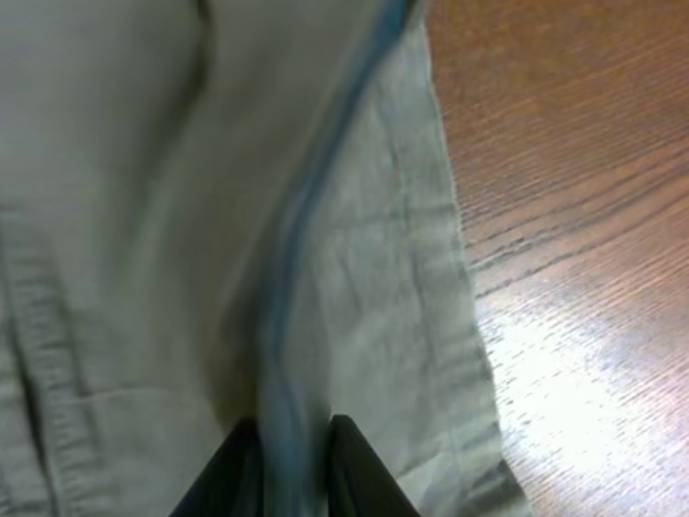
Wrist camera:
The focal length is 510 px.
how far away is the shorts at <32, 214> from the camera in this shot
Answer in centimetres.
around 15.1 cm
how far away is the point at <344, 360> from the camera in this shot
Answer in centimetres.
around 18.8 cm
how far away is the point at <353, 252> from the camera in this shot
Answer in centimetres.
around 19.0 cm
